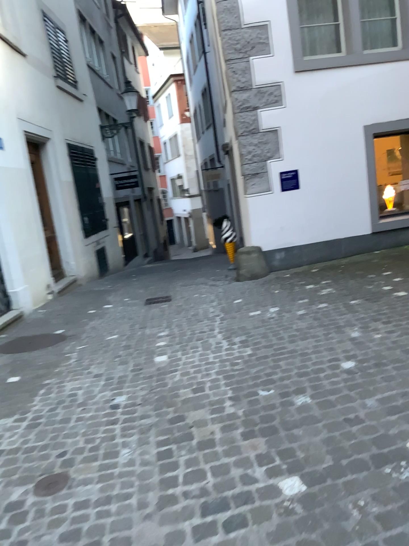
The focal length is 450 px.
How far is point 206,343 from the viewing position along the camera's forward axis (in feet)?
12.9

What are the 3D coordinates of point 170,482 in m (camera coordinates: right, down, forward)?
(-0.15, 0.97, 2.05)

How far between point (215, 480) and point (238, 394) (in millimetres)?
831

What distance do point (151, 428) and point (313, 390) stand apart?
37.8 inches

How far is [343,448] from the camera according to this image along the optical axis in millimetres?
2043

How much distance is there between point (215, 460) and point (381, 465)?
74cm

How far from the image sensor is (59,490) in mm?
2100

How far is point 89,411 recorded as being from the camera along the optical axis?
2.90 meters

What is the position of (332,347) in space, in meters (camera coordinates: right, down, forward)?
(0.92, 0.58, 3.25)

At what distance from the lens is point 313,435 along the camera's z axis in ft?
7.19

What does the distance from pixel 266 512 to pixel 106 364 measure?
2.30 meters

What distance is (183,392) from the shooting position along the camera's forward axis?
298cm

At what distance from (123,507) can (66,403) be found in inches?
51.9

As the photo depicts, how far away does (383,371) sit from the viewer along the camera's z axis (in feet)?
8.81

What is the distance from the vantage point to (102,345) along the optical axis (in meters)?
4.37

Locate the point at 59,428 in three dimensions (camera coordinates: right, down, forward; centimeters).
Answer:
(-86, 97, 272)

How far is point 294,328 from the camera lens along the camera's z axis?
386 centimetres
